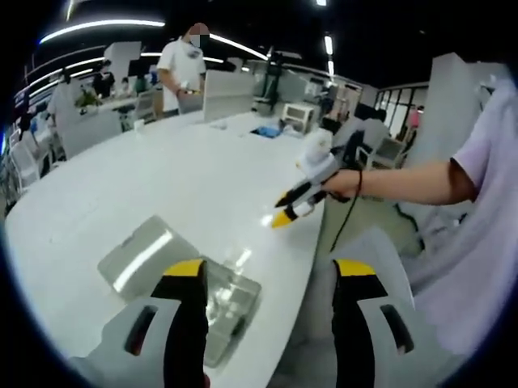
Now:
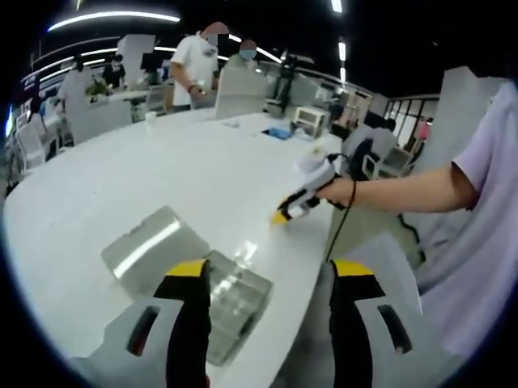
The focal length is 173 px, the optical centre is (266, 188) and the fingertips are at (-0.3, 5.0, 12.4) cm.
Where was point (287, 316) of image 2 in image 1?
[280, 317]
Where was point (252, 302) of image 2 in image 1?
[243, 305]
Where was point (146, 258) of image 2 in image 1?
[141, 270]
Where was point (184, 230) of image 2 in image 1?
[175, 241]
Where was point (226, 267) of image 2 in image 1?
[216, 272]
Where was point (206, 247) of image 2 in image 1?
[197, 254]
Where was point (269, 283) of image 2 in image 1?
[259, 285]
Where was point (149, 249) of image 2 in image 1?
[143, 261]
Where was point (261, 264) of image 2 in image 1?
[251, 267]
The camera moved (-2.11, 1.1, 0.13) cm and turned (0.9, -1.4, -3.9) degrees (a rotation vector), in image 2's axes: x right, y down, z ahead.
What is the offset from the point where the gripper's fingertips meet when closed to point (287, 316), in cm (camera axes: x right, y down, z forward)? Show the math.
In image 1: (280, 317)
Lens distortion: too large to triangulate
Depth ≈ 23.2 cm
Right of the camera ≈ 3.7 cm
Down from the camera ≈ 21.9 cm
Offset = (right, down, depth) − fingertips = (3.7, 21.9, 23.2) − (-0.3, 5.0, 12.4) = (4.0, 16.9, 10.8) cm
Would the fingertips close on that exact spot? no
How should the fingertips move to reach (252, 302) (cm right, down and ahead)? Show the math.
In image 1: (243, 305)
Lens distortion: too large to triangulate
Depth ≈ 20.5 cm
Right of the camera ≈ -2.0 cm
Down from the camera ≈ 16.3 cm
Offset = (right, down, depth) − fingertips = (-2.0, 16.3, 20.5) − (-0.3, 5.0, 12.4) = (-1.7, 11.3, 8.1) cm
Would the fingertips close on that exact spot? no
